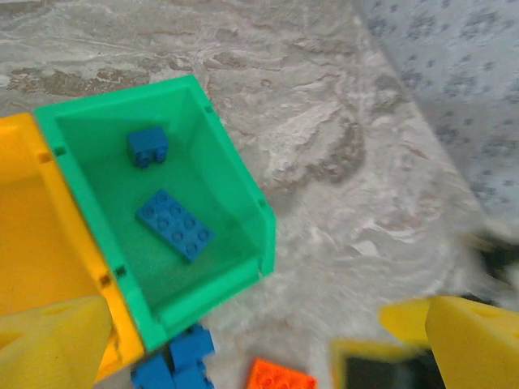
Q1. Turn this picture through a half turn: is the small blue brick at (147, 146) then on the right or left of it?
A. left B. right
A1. B.

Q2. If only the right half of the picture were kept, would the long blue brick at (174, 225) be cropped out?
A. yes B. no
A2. A.

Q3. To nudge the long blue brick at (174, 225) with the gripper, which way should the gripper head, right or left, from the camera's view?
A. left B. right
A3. A.

